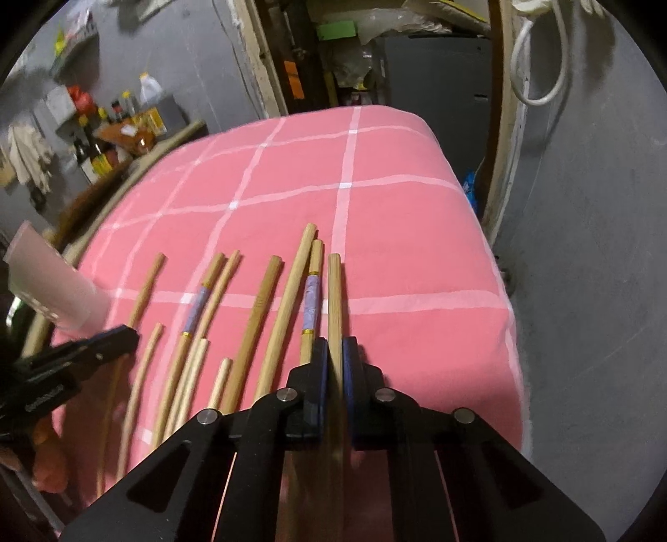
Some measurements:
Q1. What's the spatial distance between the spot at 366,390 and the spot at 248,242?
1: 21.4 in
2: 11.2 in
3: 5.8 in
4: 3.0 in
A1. 3

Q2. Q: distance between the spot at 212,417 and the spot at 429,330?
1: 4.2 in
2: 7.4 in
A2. 1

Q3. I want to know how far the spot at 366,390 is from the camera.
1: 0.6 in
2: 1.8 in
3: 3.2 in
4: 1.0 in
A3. 3

